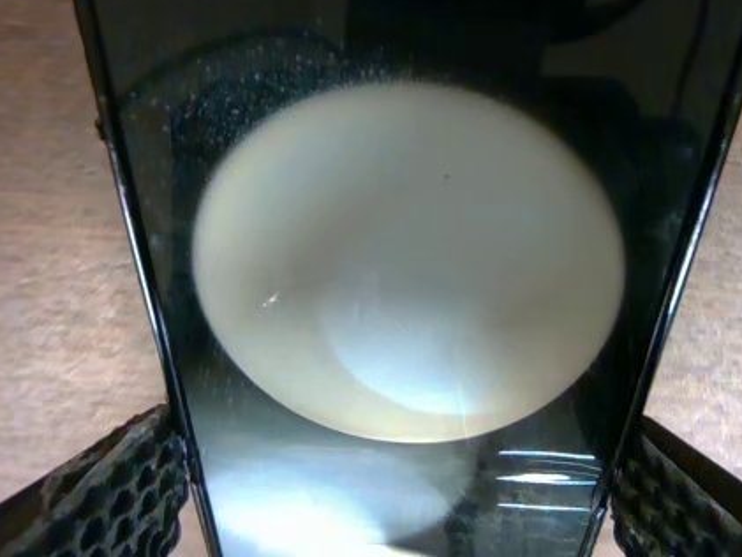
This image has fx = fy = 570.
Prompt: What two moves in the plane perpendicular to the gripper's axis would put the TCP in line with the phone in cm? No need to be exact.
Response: Right: 2 cm, up: 7 cm.

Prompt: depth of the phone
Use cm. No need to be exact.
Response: 6 cm.

